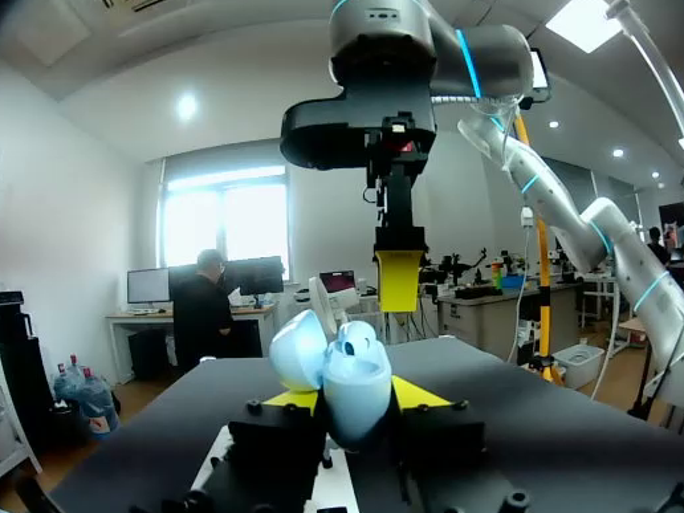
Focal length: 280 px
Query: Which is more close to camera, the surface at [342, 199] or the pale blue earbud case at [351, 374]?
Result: The pale blue earbud case at [351, 374].
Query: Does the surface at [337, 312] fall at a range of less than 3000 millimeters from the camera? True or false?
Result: True.
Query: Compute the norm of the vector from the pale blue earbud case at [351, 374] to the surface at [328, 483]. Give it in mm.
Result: About 188 millimeters.
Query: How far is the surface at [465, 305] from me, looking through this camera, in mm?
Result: About 1486 millimeters.
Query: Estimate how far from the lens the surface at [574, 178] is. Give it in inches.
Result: About 118.8 inches.
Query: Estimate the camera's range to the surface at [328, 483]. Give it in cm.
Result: About 19.5 centimeters.
